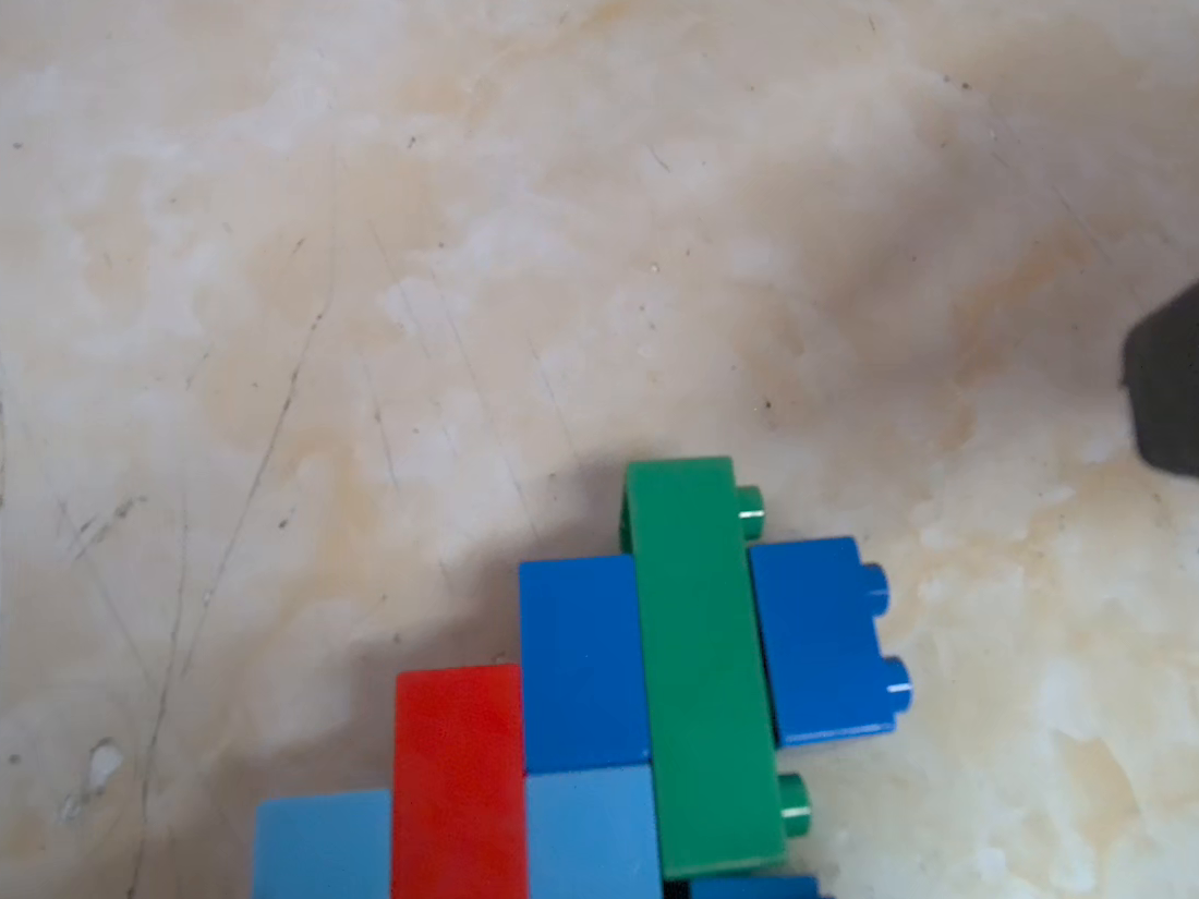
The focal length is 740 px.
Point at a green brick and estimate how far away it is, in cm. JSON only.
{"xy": [734, 814], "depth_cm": 11.0}
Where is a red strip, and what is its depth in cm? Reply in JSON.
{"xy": [458, 814], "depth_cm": 10.7}
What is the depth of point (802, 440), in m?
0.166
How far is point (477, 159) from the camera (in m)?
0.183
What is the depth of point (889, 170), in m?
0.193
